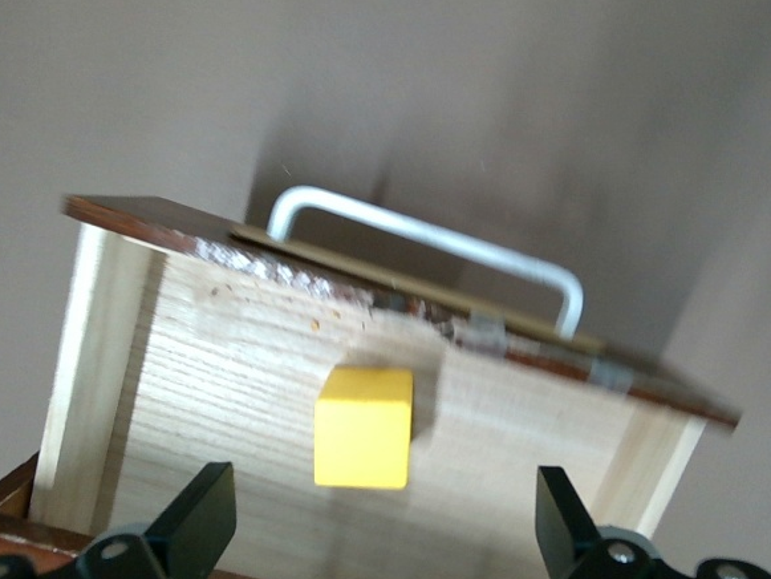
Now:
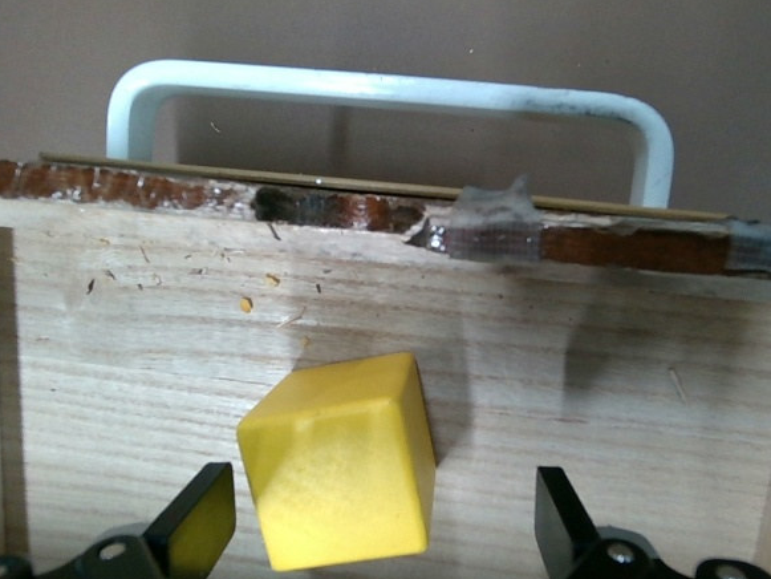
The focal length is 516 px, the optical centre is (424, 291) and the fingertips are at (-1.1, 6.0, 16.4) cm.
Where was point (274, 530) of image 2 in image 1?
[320, 463]
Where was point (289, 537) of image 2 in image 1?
[328, 468]
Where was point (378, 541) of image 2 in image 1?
[380, 480]
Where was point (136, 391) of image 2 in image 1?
[227, 363]
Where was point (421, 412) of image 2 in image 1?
[410, 412]
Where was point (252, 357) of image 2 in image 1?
[310, 358]
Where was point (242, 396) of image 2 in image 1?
[297, 380]
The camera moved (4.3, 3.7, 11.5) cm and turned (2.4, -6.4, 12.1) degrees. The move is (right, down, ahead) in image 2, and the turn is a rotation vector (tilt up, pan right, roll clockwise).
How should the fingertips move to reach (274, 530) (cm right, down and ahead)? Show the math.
Match in image 1: (320, 463)
Lens distortion: small
Without the rotation = (320, 463) rotated by (-2.4, 6.4, -12.1) degrees = (418, 497)
Disparity in x = 418 - 274 = 144 px
Pixels from centre = 418 - 424 = -6 px
Depth = (focal length · move right - pixels from centre · move ahead) / disparity = (516 · 4.3 - (-6) · 11.5) / 144 = (2218.8 - (-69)) / 144 = 2287.8 / 144 = 15.9 cm
Right of the camera = (x - centre x) · depth / focal length = (274 - 424) · 15.9 / 516 = -4.6 cm
Down from the camera = (y - centre y) · depth / focal length = (530 - 291) · 15.9 / 516 = 7.4 cm
From the fingertips = (right, down, depth) - fingertips = (-4.6, 7.4, 15.9) - (-1.1, 6.0, 16.4) = (-3.5, 1.4, -0.5) cm
Between the fingers? maybe
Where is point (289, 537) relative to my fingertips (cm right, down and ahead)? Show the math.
Match in image 1: (328, 468)
Lens distortion: small
Without the rotation = (328, 468) rotated by (-2.4, 6.4, -12.1) degrees = (427, 501)
Disparity in x = 427 - 289 = 138 px
Pixels from centre = 427 - 424 = 3 px
Depth = (focal length · move right - pixels from centre · move ahead) / disparity = (516 · 4.3 - 3 · 11.5) / 138 = (2218.8 - 34.5) / 138 = 2184.3 / 138 = 15.8 cm
Right of the camera = (x - centre x) · depth / focal length = (289 - 424) · 15.8 / 516 = -4.1 cm
Down from the camera = (y - centre y) · depth / focal length = (537 - 291) · 15.8 / 516 = 7.5 cm
From the fingertips = (right, down, depth) - fingertips = (-4.1, 7.5, 15.8) - (-1.1, 6.0, 16.4) = (-3.0, 1.5, -0.6) cm
Between the fingers? maybe
